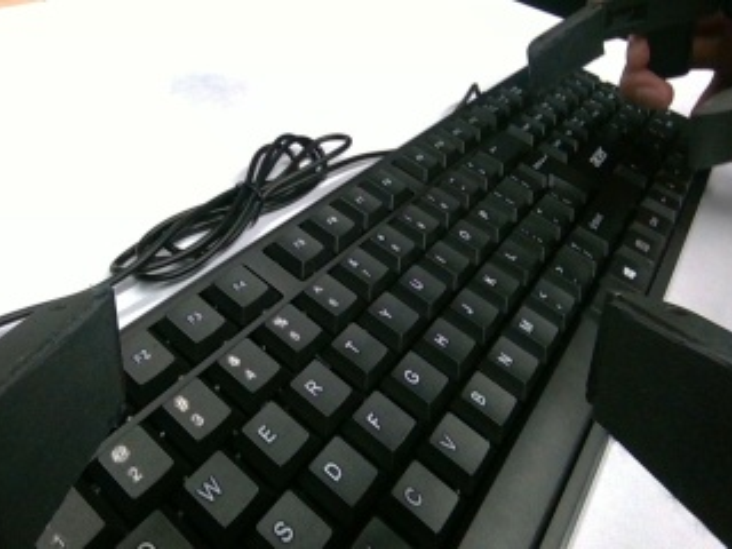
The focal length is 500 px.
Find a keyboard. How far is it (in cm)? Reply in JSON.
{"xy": [355, 371], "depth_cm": 14.4}
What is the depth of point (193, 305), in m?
0.148
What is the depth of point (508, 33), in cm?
43.3
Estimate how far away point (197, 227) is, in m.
0.199
